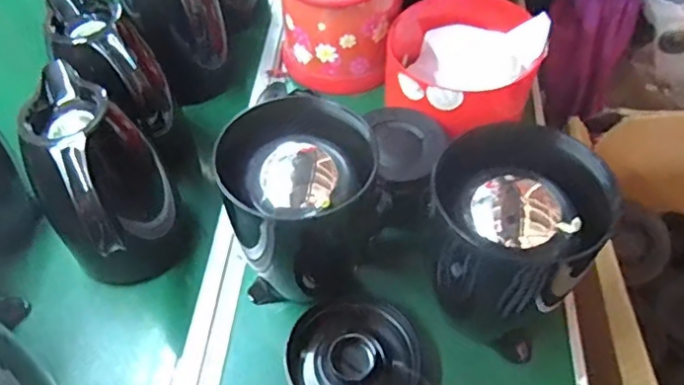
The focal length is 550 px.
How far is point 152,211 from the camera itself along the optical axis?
1.819 ft

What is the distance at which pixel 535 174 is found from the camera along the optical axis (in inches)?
17.43

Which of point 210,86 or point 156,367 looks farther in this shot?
point 210,86

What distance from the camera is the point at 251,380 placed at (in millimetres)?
515

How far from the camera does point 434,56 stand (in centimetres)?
75.0

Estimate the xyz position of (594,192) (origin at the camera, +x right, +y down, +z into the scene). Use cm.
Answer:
(19.2, 0.0, 43.9)

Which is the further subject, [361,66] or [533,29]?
[361,66]

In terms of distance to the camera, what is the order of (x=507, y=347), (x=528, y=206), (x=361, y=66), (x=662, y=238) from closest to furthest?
1. (x=528, y=206)
2. (x=507, y=347)
3. (x=361, y=66)
4. (x=662, y=238)

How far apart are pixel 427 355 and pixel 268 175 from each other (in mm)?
226

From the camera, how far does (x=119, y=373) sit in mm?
519

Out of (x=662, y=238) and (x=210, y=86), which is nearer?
(x=210, y=86)

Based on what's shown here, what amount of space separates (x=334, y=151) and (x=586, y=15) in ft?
2.795

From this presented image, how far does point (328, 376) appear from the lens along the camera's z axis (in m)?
0.506

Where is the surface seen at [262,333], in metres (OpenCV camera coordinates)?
(-0.080, 0.140, 0.541)

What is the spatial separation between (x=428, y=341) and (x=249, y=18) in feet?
1.748

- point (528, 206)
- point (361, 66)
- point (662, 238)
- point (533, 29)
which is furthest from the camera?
point (662, 238)

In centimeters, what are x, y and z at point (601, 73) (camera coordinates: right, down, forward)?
(49.4, -22.7, 111.1)

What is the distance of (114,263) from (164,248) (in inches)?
2.11

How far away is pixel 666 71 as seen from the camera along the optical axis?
3.889 ft

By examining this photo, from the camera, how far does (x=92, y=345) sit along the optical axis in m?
0.536

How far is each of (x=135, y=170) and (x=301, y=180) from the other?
0.174 meters

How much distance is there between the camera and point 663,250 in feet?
2.687

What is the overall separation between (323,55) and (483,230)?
358 mm
